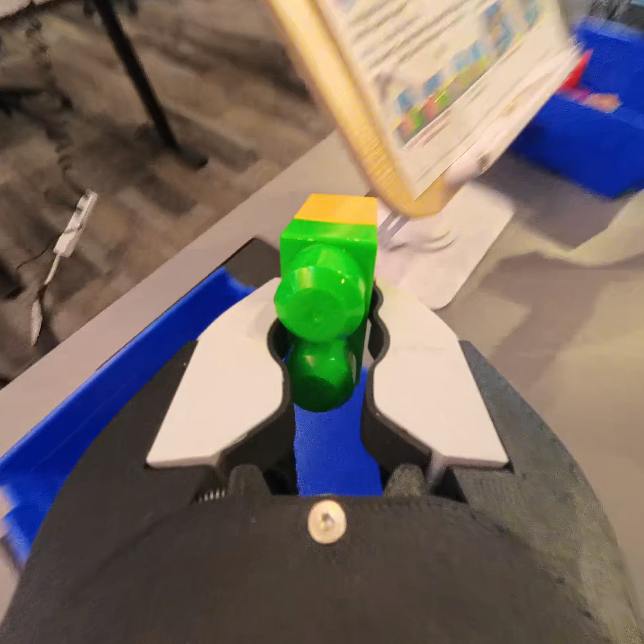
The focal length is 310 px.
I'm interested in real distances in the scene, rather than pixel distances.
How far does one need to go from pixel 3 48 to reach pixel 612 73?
161.30 inches

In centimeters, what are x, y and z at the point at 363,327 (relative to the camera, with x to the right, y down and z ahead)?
(1.6, 0.2, 11.4)

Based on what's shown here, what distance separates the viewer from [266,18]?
2.519 m

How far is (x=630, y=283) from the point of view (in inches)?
14.26

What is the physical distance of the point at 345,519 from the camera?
0.051 metres

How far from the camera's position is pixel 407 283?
0.377 m

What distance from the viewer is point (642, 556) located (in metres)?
0.254

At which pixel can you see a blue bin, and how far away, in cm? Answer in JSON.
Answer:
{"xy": [92, 388], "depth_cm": 24.1}

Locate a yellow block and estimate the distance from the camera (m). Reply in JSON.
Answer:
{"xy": [338, 209], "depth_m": 0.117}

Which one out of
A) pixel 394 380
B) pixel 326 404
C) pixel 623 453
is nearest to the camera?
pixel 394 380

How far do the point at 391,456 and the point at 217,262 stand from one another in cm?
38.9

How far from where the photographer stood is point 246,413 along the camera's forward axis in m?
0.072

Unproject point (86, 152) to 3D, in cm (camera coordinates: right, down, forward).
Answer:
(-137.3, -99.2, 179.3)

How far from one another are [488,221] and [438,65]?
258mm

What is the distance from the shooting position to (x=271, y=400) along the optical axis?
0.245 feet

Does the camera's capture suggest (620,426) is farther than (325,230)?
Yes

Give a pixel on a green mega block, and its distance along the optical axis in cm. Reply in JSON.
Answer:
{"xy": [322, 297], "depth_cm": 8.4}

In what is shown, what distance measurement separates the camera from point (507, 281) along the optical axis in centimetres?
37.4

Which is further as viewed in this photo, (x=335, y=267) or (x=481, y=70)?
(x=481, y=70)
